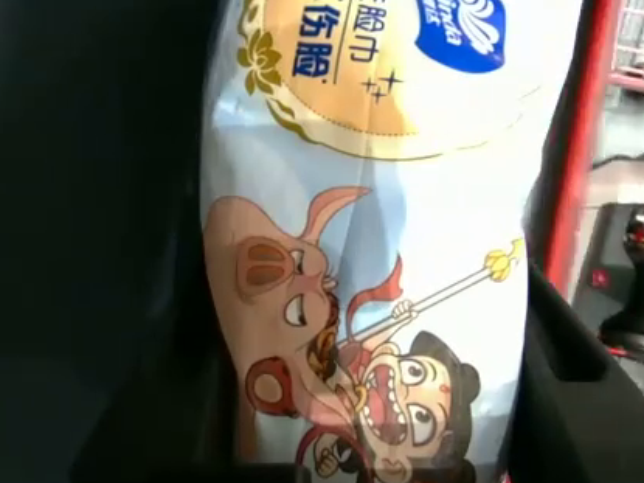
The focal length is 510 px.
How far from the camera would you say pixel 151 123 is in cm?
21.7

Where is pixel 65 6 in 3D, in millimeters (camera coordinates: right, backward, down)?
(-114, -225, -104)

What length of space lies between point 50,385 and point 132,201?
8.2 cm

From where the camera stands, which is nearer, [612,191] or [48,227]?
[48,227]

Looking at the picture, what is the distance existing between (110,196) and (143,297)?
0.04 meters

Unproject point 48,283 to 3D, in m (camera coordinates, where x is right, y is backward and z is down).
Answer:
(-0.114, -0.210, 0.018)

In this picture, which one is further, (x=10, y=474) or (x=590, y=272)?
(x=590, y=272)

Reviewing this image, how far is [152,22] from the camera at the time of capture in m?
0.22

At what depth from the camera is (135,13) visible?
0.729 ft

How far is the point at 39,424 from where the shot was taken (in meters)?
0.20

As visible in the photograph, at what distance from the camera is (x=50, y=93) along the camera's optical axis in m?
0.22

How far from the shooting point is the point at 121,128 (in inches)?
8.57

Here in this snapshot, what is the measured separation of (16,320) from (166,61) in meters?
0.13

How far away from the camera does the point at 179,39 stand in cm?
22.0

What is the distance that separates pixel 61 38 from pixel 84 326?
0.13 m

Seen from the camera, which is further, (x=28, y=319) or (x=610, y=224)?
(x=610, y=224)

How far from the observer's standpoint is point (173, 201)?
21.4cm

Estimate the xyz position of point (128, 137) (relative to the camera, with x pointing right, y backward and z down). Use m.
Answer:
(-0.083, -0.217, -0.044)

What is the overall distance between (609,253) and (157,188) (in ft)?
3.12

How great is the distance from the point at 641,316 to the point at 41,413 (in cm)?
102.0

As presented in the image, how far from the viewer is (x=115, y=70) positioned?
0.723 ft
